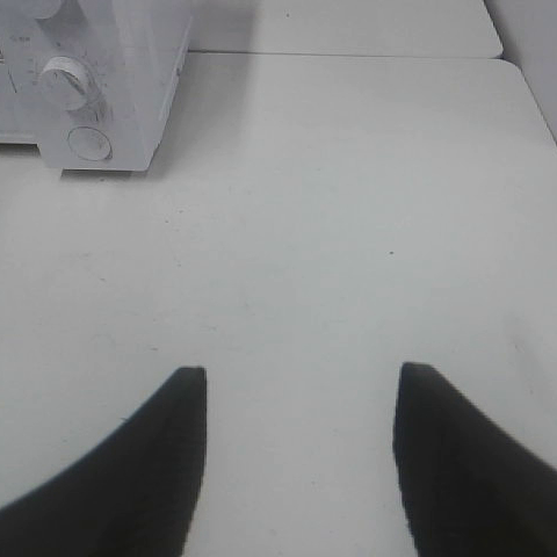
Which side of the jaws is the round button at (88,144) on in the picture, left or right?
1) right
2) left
2

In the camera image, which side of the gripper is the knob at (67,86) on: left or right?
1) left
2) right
1

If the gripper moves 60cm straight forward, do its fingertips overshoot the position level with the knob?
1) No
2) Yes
2

